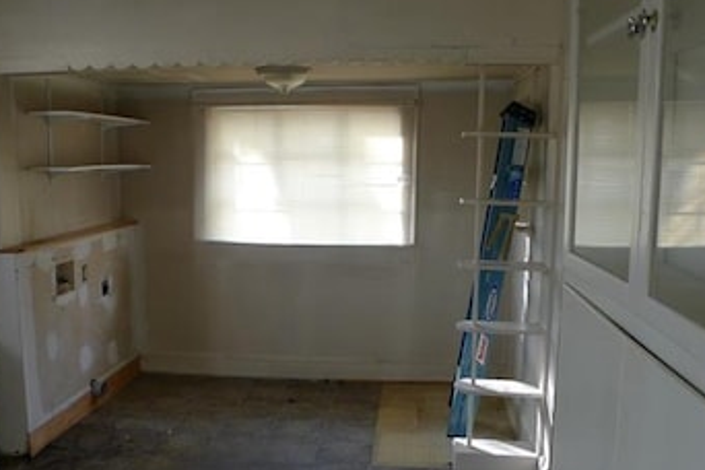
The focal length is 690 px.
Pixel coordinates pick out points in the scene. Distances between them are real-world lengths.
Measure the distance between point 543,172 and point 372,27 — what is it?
1.12m

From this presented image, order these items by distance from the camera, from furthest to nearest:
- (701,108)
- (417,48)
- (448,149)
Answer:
(448,149) → (417,48) → (701,108)

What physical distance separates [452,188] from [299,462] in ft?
7.12

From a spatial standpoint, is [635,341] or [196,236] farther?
[196,236]

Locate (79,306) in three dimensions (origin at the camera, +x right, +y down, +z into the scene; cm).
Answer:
(-163, 43, 397)

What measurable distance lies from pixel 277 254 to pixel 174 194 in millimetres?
871

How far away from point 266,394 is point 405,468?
4.48ft

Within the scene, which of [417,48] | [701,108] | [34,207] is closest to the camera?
[701,108]

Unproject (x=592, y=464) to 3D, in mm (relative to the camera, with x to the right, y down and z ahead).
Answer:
(488, 473, 1424)

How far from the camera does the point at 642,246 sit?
3.85ft

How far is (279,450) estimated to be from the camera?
364 cm

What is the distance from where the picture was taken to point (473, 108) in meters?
4.70

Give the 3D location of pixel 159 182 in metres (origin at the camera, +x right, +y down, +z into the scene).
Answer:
(-1.41, -0.38, 4.92)

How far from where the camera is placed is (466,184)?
187 inches

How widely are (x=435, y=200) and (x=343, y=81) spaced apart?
1.02 m

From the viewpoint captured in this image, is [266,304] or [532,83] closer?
[532,83]

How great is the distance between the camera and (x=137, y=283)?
4.91m

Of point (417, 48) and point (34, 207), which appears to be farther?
point (34, 207)

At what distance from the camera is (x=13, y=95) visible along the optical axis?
3415 mm

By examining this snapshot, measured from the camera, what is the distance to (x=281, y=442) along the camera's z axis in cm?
375

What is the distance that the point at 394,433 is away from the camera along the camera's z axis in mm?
3912

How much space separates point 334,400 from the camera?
14.6 ft

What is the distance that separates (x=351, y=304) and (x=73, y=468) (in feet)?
7.24
